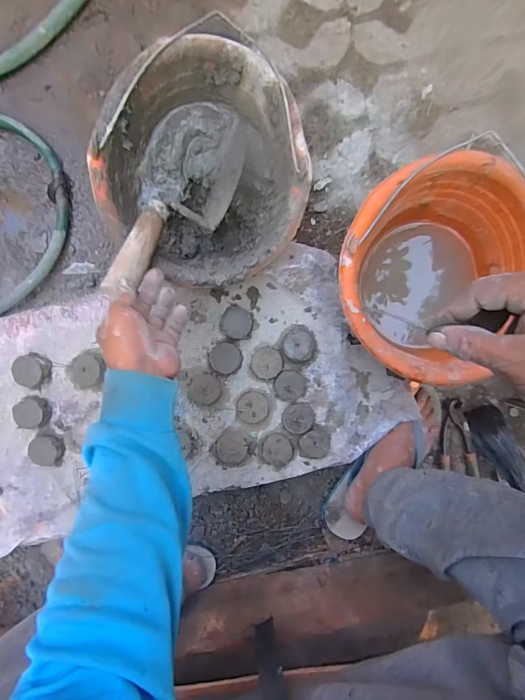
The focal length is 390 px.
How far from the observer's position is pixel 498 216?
1.676 ft

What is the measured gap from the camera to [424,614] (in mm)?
495

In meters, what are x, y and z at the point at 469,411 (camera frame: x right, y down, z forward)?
(0.335, 0.105, 0.618)

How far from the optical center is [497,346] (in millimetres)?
249

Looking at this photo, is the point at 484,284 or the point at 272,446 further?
the point at 272,446

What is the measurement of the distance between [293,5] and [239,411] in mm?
584

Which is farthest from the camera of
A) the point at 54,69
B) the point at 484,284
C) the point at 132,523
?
the point at 54,69

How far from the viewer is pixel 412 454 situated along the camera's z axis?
0.573 metres

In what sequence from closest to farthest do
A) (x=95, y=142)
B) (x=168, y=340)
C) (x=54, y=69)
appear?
1. (x=168, y=340)
2. (x=95, y=142)
3. (x=54, y=69)

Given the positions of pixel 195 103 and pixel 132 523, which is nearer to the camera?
pixel 132 523

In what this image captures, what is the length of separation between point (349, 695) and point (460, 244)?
0.562 meters

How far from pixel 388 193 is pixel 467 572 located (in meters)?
0.417

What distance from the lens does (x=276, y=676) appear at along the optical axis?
349 millimetres

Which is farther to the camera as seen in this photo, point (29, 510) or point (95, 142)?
point (29, 510)

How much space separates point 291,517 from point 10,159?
0.704 metres

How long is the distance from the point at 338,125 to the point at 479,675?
2.279 ft

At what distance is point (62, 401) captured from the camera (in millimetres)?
553

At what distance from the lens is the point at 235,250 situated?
1.833ft

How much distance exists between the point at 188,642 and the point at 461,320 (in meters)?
0.554

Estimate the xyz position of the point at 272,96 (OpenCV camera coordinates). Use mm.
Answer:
(11, -276, 479)

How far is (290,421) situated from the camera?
54.6cm

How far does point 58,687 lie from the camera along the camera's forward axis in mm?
228

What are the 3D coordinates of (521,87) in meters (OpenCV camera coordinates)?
(0.379, -0.375, 0.626)
